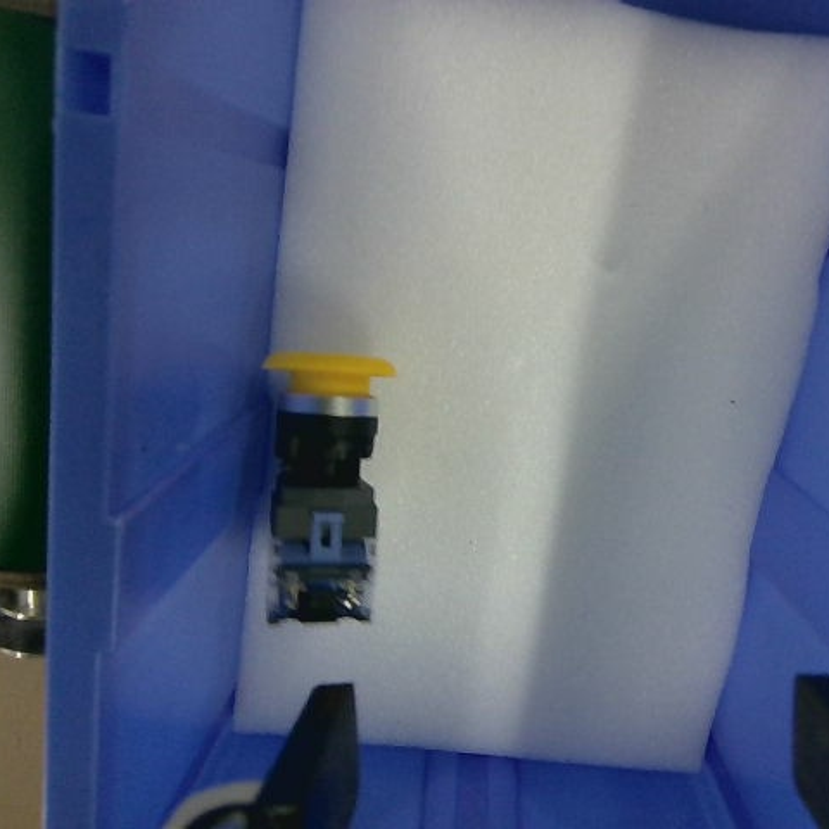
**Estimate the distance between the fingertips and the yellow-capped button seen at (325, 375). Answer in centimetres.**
Around 11.8 centimetres, I'd say.

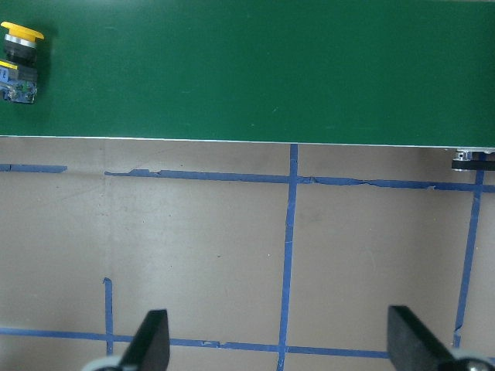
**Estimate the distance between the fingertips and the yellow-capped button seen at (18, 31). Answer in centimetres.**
Around 38.5 centimetres, I'd say.

